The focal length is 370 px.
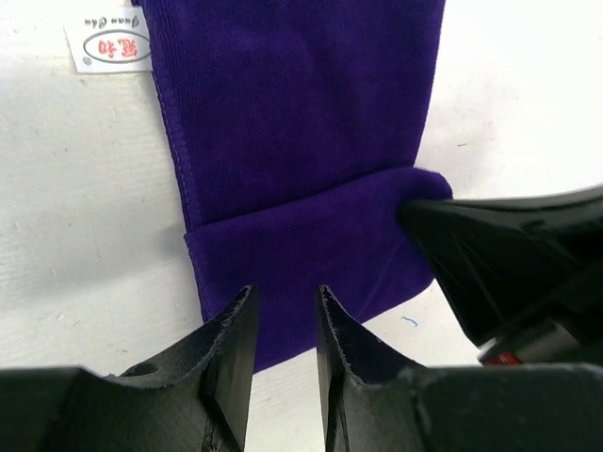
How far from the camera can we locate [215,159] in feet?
0.552

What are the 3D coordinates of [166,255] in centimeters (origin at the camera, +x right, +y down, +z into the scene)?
(-7.0, 1.3, 18.2)

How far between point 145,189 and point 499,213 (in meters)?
0.159

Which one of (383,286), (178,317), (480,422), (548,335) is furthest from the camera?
(383,286)

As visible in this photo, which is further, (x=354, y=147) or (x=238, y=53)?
(x=354, y=147)

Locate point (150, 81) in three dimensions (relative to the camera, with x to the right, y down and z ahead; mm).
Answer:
(-67, -63, 155)

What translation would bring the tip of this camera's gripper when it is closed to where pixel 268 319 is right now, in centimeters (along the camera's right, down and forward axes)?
(-1.4, 2.6, 5.5)

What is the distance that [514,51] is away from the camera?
0.866 ft

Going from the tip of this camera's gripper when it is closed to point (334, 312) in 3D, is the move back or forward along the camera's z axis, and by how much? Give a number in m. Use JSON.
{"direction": "back", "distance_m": 0.037}

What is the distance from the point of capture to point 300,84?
17.6cm

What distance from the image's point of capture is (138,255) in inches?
6.88

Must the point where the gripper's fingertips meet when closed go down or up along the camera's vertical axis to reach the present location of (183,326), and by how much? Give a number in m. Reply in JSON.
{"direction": "down", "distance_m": 0.028}

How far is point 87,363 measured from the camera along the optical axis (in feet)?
0.584

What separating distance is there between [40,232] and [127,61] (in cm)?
7.9

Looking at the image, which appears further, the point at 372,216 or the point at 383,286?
the point at 383,286

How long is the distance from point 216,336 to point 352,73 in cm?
15.0

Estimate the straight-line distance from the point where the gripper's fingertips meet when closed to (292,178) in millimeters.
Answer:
67

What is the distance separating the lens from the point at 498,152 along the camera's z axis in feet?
0.956

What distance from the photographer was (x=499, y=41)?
0.254 m

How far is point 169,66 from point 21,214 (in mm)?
84

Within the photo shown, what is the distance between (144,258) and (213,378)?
12.2cm

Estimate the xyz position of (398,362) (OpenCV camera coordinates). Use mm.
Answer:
(18, 27, 74)

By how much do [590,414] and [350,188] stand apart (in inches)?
6.93

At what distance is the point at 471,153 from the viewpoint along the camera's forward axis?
0.901 ft

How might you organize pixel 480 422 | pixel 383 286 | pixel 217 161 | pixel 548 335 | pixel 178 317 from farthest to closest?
pixel 383 286, pixel 178 317, pixel 217 161, pixel 548 335, pixel 480 422

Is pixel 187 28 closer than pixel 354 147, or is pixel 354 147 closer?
pixel 187 28

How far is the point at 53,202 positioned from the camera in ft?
0.494
